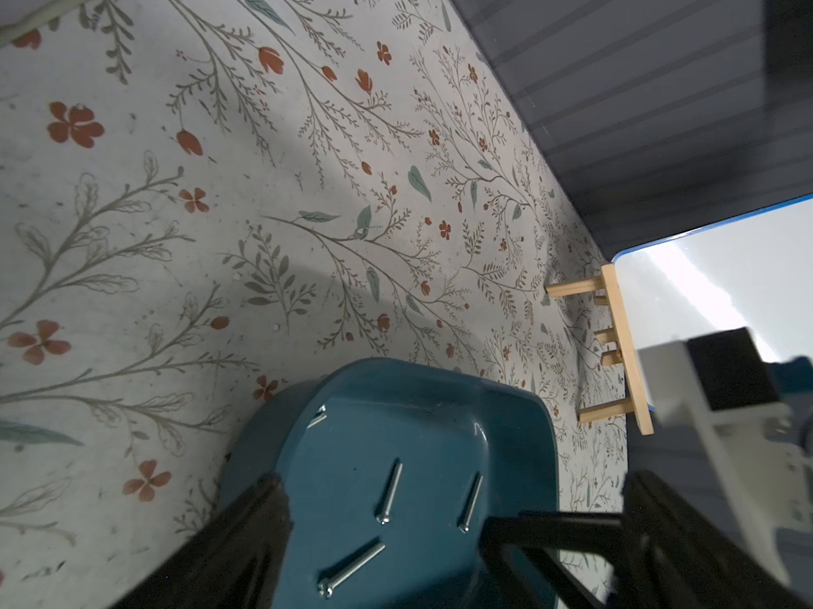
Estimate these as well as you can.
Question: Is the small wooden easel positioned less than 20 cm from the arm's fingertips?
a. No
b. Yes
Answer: a. No

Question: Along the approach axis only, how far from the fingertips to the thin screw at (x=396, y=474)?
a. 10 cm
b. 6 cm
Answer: a. 10 cm

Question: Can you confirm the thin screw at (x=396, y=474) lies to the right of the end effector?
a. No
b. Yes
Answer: a. No

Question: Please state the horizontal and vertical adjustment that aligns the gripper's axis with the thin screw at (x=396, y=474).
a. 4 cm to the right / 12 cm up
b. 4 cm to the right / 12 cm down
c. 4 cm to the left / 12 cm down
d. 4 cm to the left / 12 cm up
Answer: c. 4 cm to the left / 12 cm down

